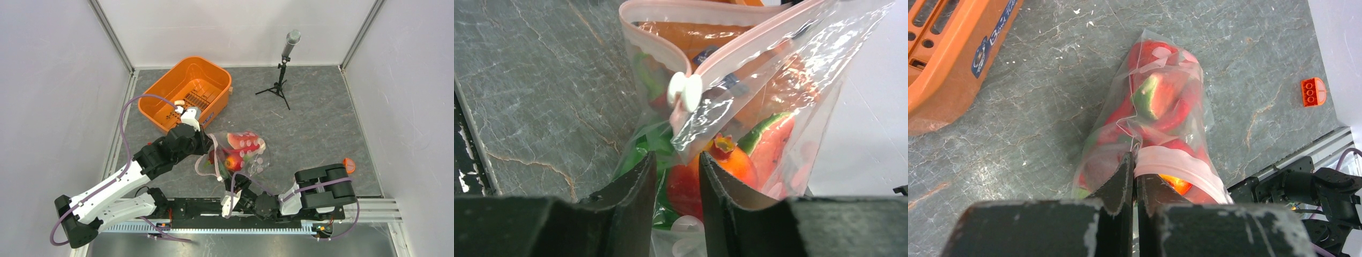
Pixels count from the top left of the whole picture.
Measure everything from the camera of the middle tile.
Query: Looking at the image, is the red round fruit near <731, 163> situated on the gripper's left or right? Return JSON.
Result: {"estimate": "right"}
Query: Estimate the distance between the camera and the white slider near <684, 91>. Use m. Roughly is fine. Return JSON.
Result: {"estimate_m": 0.09}
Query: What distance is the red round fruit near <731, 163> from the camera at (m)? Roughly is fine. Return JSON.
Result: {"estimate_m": 0.17}
